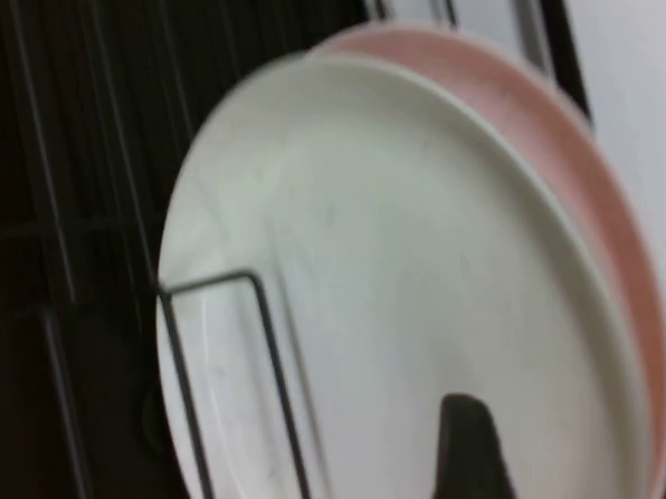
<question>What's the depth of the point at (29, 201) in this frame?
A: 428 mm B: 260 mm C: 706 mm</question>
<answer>B</answer>
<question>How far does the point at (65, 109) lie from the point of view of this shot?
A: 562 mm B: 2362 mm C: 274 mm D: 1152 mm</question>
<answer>C</answer>
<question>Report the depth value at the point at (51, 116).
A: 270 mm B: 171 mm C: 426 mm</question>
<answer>A</answer>
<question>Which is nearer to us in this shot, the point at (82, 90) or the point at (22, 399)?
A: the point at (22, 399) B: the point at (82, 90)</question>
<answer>A</answer>
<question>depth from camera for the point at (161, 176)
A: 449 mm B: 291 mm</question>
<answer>B</answer>
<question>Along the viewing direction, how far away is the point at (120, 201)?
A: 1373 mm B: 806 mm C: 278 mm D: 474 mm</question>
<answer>C</answer>
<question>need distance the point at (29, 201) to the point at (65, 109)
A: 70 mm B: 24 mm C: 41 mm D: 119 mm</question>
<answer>C</answer>
